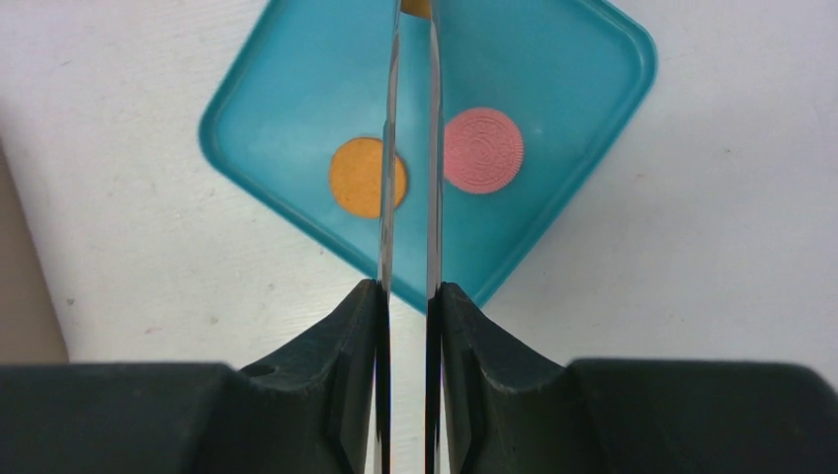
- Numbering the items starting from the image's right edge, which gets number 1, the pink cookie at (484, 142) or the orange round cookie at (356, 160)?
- The pink cookie
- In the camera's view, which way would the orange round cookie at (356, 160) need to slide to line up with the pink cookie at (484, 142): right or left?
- Right
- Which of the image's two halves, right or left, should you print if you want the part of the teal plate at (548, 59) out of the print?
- Left
